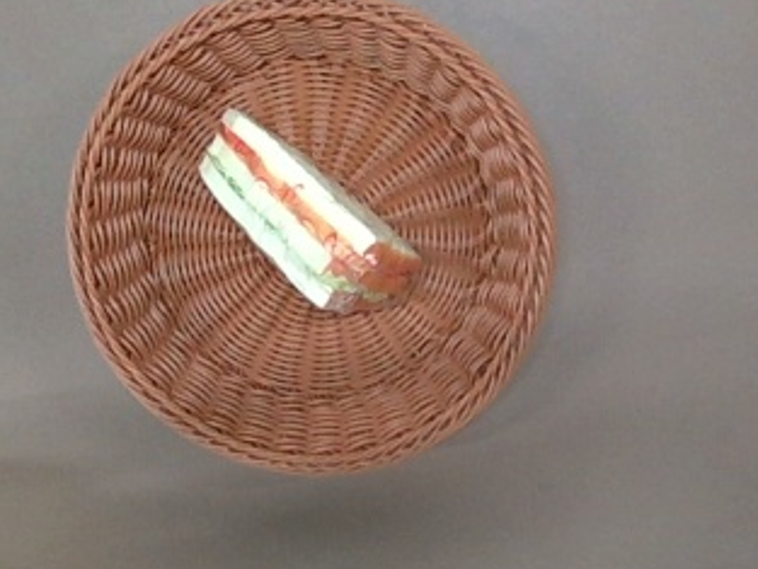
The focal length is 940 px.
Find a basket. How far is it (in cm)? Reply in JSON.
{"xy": [168, 337], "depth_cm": 60.9}
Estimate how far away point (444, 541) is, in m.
0.664
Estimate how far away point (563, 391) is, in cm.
64.3
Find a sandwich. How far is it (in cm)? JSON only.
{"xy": [306, 209], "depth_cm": 51.3}
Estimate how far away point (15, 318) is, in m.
0.624
